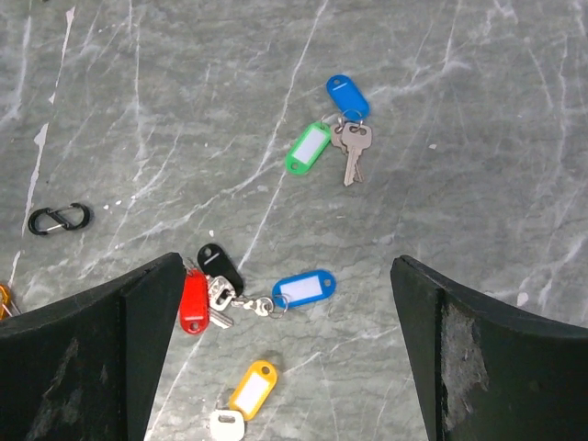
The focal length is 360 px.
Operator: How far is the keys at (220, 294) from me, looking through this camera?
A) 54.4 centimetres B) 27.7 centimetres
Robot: B
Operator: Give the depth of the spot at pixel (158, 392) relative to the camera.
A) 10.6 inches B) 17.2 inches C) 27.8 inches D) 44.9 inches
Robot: A
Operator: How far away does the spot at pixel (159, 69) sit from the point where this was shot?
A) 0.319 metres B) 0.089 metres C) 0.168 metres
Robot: A
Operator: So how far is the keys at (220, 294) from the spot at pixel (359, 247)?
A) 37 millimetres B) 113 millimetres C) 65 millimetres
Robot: B
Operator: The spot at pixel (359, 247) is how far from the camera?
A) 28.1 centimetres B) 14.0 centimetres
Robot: A
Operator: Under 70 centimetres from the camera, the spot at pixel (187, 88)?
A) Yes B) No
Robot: A
